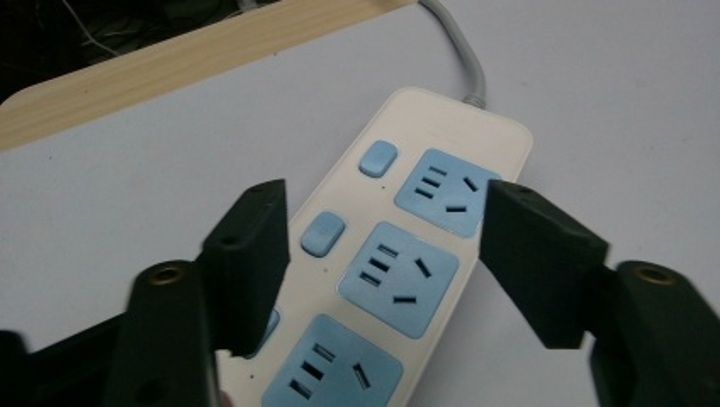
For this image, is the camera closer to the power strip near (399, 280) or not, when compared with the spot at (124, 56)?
Yes.
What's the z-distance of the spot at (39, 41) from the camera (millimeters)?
1287 mm, roughly.
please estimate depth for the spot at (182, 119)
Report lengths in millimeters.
Depth: 224 mm.
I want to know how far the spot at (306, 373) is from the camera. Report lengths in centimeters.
Its depth is about 11.7 cm.
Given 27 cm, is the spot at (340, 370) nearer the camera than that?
Yes.
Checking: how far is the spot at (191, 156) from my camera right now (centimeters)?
Around 20.8 cm.
